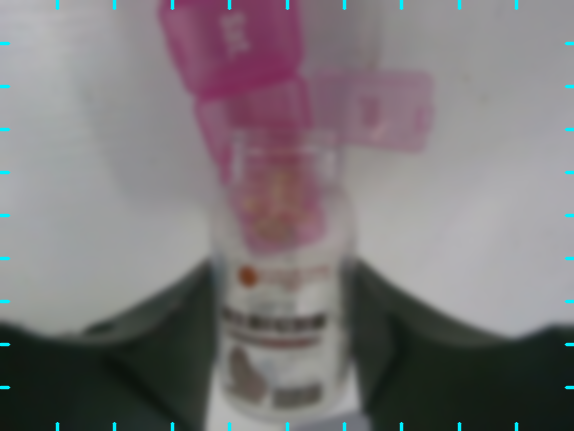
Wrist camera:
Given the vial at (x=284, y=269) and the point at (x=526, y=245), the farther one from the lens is the point at (x=526, y=245).
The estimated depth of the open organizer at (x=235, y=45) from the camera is 10.2 cm.
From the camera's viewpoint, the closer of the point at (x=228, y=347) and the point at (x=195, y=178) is the point at (x=228, y=347).
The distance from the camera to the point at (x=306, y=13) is 12.2 cm.
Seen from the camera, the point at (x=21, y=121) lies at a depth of 12.5 cm.
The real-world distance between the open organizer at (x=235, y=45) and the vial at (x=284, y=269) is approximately 6.7 cm.
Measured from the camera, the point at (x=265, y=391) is 10.8 cm away.
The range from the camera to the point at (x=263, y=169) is 10.4 cm.
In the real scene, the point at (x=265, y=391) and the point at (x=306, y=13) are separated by 12.7 cm, point to point.
